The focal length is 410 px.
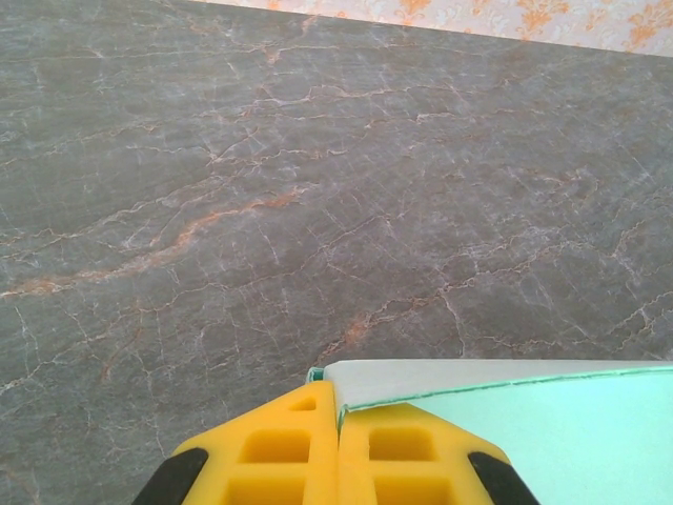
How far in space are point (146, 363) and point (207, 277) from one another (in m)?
0.055

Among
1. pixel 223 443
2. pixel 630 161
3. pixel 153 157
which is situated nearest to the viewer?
pixel 223 443

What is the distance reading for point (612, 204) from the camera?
329 millimetres

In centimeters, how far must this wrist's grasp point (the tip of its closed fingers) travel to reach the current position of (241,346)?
12.7

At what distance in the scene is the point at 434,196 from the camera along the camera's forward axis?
298 mm

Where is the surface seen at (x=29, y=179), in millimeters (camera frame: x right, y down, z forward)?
(-180, -44, 245)

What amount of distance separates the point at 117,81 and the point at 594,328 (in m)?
0.373

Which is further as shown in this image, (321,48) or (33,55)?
(321,48)

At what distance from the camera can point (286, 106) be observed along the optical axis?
0.325m

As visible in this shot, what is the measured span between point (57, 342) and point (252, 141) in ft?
0.577

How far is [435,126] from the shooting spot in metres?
0.345

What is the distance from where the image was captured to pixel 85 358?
195mm

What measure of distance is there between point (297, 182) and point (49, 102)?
0.592ft

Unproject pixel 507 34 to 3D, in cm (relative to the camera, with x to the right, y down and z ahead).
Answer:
(19.9, -24.8, 46.4)

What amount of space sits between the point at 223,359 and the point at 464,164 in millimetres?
232

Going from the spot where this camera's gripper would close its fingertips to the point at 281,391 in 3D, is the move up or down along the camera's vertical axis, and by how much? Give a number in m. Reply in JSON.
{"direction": "down", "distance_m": 0.033}

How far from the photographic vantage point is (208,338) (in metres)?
0.211

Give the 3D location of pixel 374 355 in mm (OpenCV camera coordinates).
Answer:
(23, 54, 221)

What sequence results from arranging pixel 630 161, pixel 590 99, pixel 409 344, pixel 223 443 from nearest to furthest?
pixel 223 443 → pixel 409 344 → pixel 630 161 → pixel 590 99

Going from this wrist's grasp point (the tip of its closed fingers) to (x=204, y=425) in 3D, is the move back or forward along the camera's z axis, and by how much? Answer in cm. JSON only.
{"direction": "forward", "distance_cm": 9.4}

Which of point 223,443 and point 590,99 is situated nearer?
point 223,443

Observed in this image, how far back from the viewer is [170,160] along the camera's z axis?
0.273 metres

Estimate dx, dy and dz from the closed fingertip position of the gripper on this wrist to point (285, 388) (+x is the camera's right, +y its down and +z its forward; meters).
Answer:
(-0.024, 0.032, 0.110)

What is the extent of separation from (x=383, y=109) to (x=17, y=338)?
0.959 ft

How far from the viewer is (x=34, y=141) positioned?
0.859 ft

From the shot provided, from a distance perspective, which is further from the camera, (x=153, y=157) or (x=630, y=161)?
(x=630, y=161)

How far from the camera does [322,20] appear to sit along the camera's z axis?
1.353 feet
